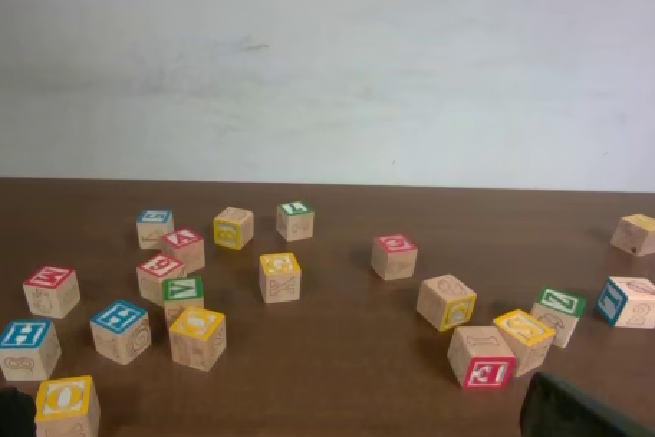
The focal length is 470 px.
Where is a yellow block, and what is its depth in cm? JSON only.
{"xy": [63, 397], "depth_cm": 27.1}
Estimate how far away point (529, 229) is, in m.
0.520
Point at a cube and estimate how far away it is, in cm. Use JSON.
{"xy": [631, 299], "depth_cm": 36.2}
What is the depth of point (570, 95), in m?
0.556
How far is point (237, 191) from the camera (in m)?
0.600
